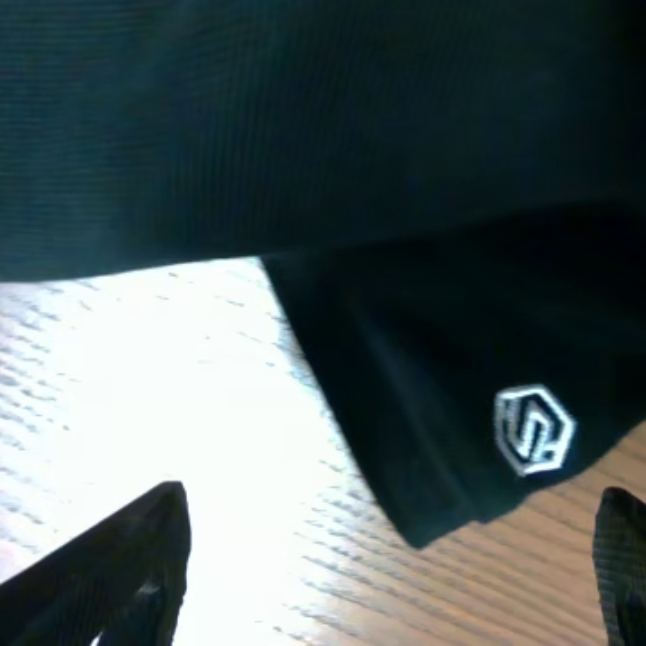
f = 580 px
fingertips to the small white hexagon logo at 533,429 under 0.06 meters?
Yes
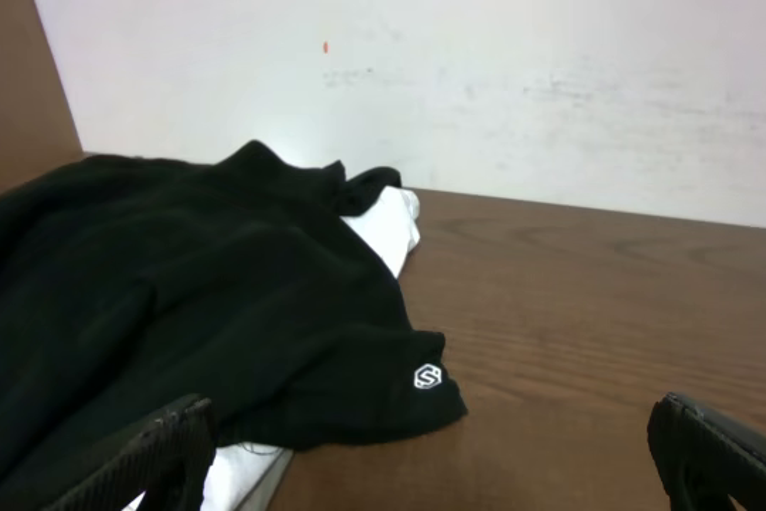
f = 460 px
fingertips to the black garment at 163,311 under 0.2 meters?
No
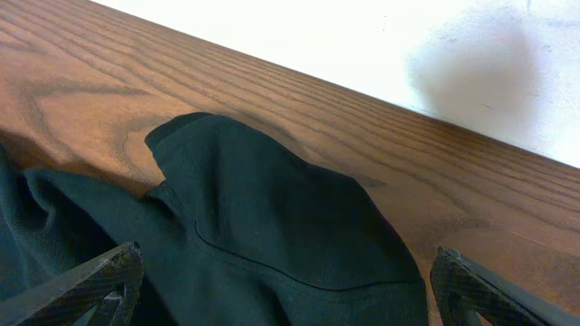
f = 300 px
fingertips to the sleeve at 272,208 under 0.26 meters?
Yes
